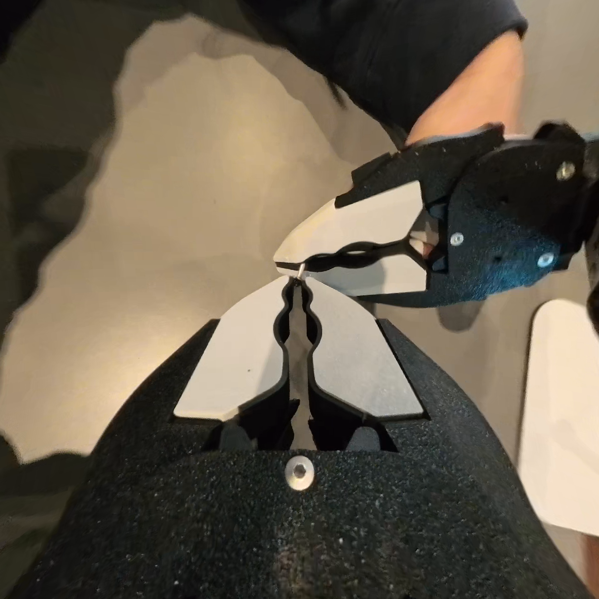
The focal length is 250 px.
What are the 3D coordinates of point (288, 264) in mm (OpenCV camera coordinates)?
(-7, -22, 161)

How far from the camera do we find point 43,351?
14.8 cm

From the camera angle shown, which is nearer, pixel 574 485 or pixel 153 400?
pixel 153 400

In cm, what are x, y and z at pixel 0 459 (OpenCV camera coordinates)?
(-16.2, 8.6, 13.6)

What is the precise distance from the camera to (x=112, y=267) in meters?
0.161

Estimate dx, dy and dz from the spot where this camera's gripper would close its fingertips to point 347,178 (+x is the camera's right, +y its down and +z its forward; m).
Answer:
(0.038, -0.087, 0.058)

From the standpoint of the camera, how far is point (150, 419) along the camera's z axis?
61 mm

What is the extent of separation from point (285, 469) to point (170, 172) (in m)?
0.198

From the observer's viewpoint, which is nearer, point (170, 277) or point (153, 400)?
point (153, 400)

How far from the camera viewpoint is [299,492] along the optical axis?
46 millimetres

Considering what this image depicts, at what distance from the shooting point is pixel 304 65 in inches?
8.27

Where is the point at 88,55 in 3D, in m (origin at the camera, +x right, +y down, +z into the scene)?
(-0.151, -0.175, 0.180)

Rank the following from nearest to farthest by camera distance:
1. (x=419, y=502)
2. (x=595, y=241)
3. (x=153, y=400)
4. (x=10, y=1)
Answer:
(x=419, y=502) → (x=153, y=400) → (x=595, y=241) → (x=10, y=1)

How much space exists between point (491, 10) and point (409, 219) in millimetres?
119

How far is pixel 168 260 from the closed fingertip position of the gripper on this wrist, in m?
0.092

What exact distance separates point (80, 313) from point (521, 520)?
208mm

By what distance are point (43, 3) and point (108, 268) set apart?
7.95 inches

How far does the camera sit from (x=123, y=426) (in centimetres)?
6.0

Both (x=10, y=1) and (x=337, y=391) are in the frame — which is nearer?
(x=337, y=391)

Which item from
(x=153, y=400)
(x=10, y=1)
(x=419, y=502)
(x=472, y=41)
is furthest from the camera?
(x=10, y=1)

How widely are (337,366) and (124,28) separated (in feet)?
0.940

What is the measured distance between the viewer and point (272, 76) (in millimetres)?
203

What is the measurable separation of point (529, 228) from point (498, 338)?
121 millimetres

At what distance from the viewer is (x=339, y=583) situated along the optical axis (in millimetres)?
36

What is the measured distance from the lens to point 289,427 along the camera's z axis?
16.4cm

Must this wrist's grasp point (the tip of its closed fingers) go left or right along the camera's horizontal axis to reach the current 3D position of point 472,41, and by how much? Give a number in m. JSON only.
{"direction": "right", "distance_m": 0.092}

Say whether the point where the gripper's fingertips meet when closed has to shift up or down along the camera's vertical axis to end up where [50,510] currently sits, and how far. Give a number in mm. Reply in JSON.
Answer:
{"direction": "down", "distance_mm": 124}
